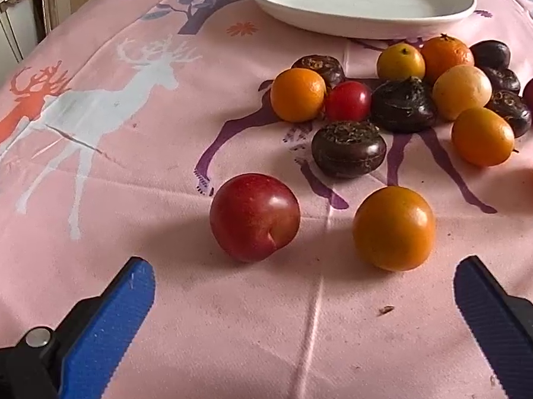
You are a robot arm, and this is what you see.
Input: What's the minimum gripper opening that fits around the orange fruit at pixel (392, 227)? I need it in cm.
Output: Around 4 cm
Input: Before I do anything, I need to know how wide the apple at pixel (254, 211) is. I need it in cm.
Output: Around 4 cm
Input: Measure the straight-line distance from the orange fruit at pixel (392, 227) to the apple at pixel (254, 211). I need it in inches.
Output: Around 2 in
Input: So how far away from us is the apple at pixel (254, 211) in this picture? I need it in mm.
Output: Around 151 mm
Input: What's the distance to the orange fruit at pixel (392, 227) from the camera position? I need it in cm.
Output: Around 15 cm
